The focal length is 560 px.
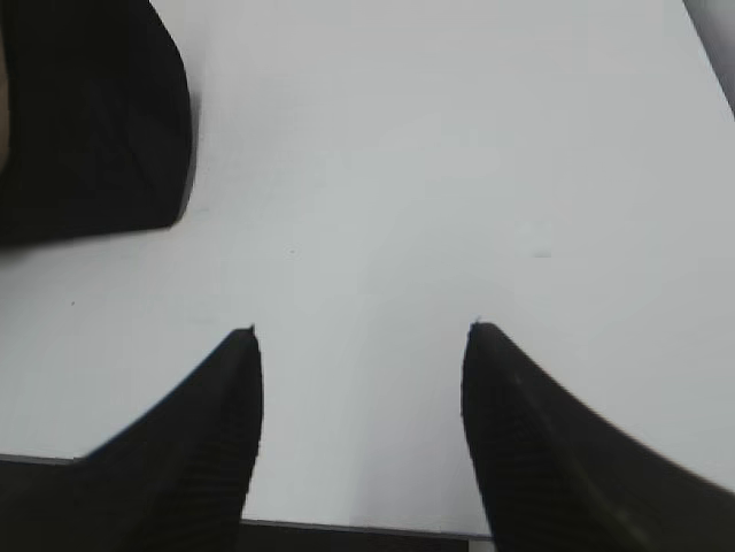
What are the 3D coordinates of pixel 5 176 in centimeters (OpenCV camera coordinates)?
(-22.6, -4.9, 35.2)

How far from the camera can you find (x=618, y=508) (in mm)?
61

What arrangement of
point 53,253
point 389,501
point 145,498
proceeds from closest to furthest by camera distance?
point 145,498 < point 389,501 < point 53,253

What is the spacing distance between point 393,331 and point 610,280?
0.142 metres

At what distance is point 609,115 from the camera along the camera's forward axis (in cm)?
43.7

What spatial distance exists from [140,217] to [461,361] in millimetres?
240

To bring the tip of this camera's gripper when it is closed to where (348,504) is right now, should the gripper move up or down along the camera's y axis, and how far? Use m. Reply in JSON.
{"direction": "down", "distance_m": 0.104}

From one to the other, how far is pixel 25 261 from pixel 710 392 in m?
0.441

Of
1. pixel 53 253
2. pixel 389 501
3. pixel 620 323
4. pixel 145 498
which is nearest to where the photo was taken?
pixel 145 498

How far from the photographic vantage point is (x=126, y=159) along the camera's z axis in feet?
1.200

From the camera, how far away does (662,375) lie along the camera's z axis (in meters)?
0.323

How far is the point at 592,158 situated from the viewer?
415 millimetres

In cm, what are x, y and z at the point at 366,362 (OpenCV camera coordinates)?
(-0.2, 6.5, 33.8)

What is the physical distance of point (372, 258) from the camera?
1.242 feet

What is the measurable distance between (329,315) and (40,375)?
17.9cm

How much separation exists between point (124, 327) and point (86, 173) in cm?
10.2

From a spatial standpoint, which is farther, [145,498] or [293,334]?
[293,334]

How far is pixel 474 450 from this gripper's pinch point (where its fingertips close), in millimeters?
27

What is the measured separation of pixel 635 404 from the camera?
1.035ft

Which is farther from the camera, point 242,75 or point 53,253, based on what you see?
point 242,75

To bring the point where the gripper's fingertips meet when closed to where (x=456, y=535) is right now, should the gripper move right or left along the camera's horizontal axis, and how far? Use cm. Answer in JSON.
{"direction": "right", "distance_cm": 4.5}

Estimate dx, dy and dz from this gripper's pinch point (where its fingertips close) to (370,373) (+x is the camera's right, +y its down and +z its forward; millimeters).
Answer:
(1, 44, 213)

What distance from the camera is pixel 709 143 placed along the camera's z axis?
416 mm

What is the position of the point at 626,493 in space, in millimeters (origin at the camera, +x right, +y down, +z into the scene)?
(29, 27, 65)

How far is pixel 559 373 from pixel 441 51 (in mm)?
300

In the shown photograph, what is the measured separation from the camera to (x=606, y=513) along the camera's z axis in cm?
6.0

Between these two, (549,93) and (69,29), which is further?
(549,93)
